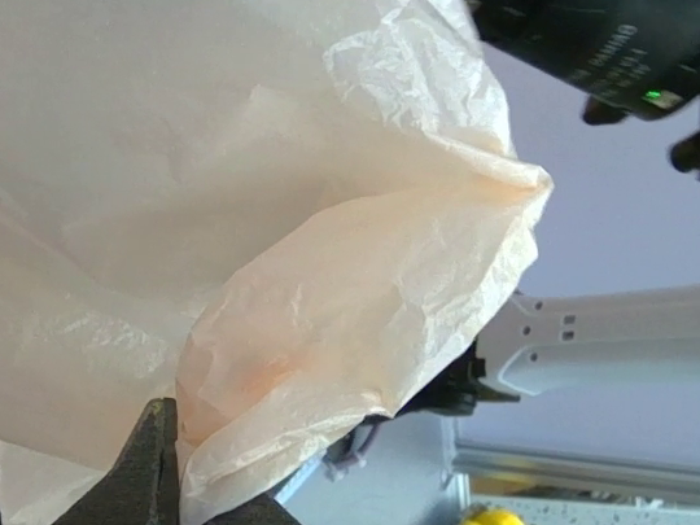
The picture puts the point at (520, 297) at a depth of 23.5 inches.
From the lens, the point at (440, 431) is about 38.4 inches away.
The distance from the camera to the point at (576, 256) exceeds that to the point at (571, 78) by 27.4 inches.
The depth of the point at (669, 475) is 37.0 inches.
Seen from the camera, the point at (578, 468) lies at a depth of 38.6 inches.
